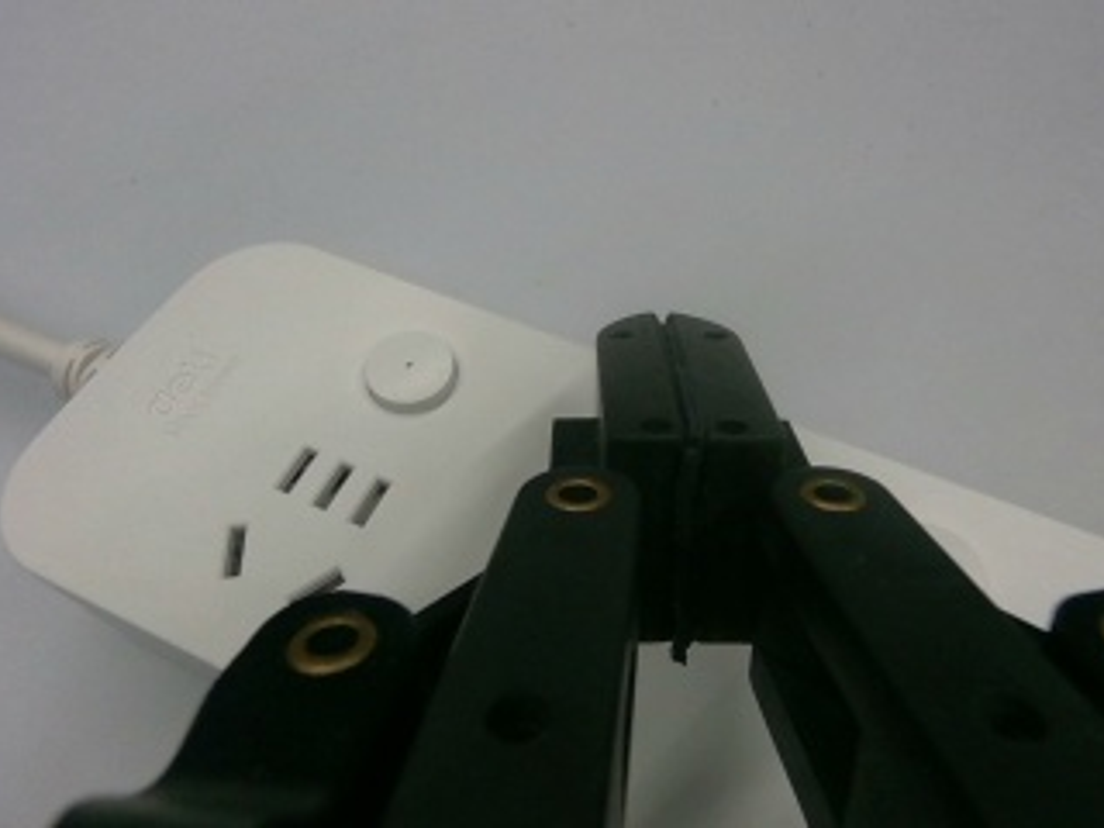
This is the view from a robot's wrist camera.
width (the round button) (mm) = 15
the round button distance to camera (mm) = 120
